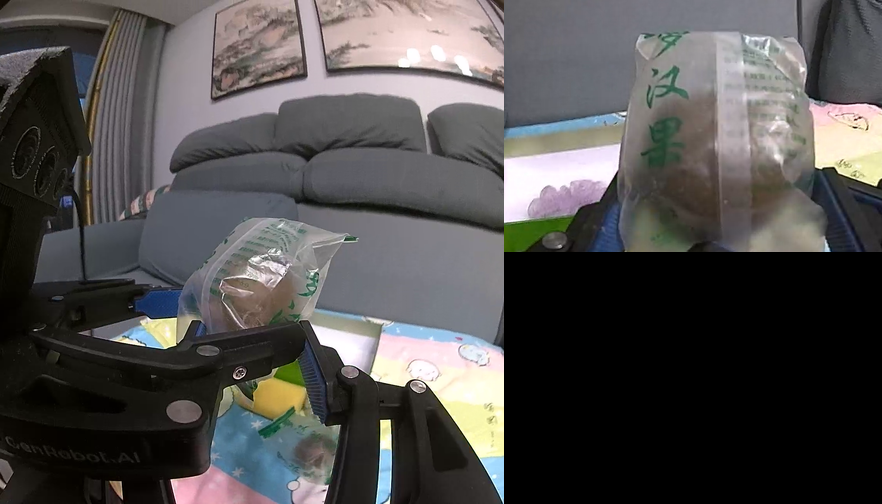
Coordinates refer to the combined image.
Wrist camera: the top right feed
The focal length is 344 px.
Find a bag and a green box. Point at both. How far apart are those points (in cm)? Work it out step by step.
Bag: pixel (716, 162), depth: about 9.3 cm
Green box: pixel (529, 224), depth: about 26.2 cm
Offset across the image: about 21.4 cm
Depth offset = 26.2 - 9.3 = 16.9 cm
Total distance = sqrt(offset across the image^2 + depth offset^2) = sqrt(21.4^2 + 16.9^2) = 27.3 cm
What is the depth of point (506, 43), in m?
0.55
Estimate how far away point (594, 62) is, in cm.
63.7
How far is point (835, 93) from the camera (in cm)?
75.8
